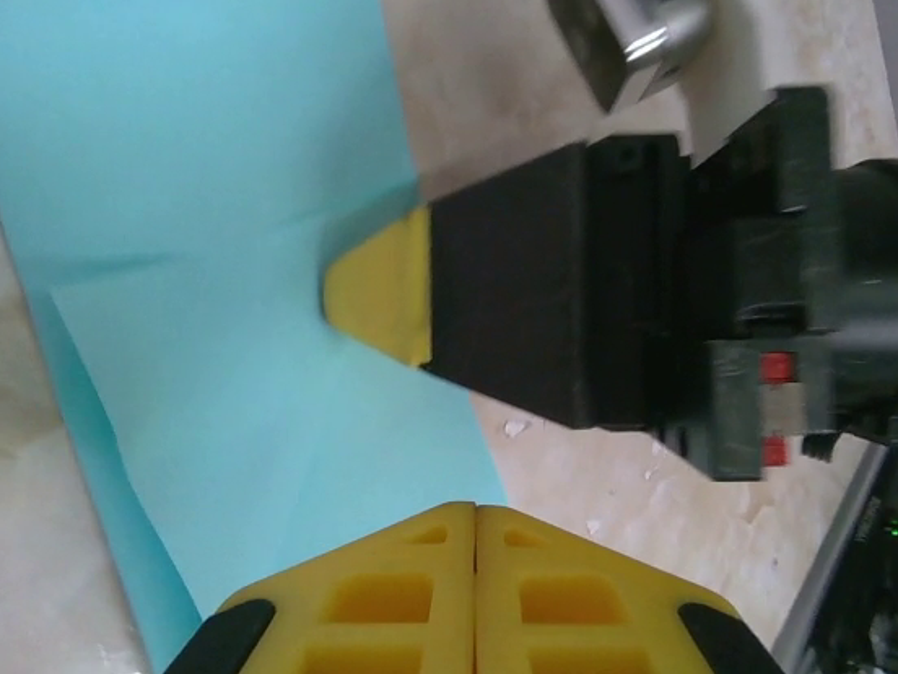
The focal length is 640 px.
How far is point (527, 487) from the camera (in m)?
0.206
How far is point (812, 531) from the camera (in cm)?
35.5
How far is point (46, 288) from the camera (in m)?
0.121
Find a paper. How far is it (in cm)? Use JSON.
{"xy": [179, 87], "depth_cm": 13.9}
